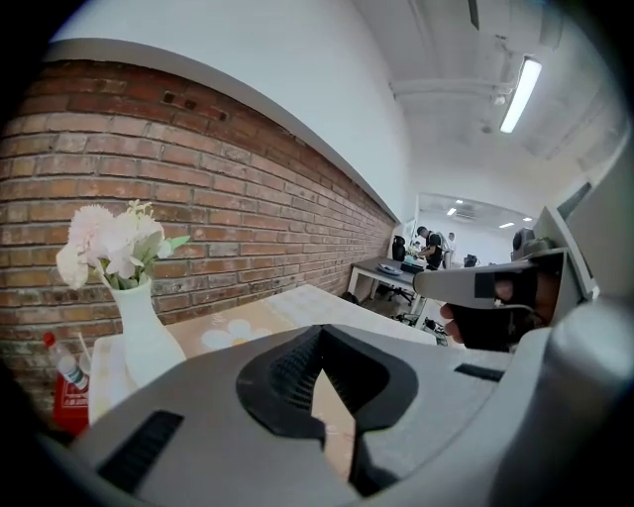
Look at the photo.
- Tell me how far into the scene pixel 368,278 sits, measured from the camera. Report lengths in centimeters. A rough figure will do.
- approximately 205 centimeters
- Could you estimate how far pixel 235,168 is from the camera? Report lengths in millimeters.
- approximately 451 millimeters
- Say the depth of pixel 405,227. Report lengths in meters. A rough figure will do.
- approximately 2.68 meters
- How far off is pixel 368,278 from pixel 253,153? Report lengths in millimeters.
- approximately 1986 millimeters
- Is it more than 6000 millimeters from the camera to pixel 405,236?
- no
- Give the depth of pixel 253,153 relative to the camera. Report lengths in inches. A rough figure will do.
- approximately 19 inches
